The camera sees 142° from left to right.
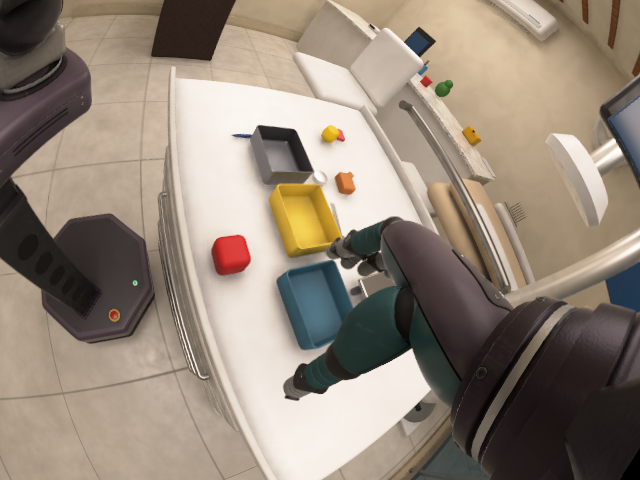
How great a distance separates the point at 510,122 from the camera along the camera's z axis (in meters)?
2.240

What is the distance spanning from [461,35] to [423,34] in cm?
77.1

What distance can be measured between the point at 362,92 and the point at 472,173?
105.2 cm

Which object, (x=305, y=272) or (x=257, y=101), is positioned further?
(x=257, y=101)

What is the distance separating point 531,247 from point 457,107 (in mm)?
1984

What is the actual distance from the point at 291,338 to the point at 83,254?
936 mm

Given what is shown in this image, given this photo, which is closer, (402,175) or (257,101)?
(257,101)

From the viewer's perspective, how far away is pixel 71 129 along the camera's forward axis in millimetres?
1011

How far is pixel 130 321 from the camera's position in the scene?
74.9cm

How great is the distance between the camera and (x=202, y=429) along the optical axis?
879mm

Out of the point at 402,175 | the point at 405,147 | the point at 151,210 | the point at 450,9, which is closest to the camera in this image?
the point at 402,175

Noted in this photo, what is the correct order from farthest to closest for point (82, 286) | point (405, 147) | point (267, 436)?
point (405, 147) > point (82, 286) > point (267, 436)

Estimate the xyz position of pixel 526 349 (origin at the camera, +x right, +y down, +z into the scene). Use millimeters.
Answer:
(51, 27, 45)

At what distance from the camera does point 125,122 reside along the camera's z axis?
126.6cm

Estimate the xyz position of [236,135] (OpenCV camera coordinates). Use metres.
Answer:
(-0.196, -0.246, 0.551)

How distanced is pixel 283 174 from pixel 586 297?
3.378 metres

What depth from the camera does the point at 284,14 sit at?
2665mm

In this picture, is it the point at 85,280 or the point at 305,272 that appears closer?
the point at 305,272

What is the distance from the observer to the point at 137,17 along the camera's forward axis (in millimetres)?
1693

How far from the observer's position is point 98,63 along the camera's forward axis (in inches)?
49.33

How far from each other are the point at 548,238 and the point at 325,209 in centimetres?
300.0

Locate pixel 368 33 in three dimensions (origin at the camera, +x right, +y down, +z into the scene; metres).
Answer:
(0.529, -2.251, 2.151)

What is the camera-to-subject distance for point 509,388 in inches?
1.67
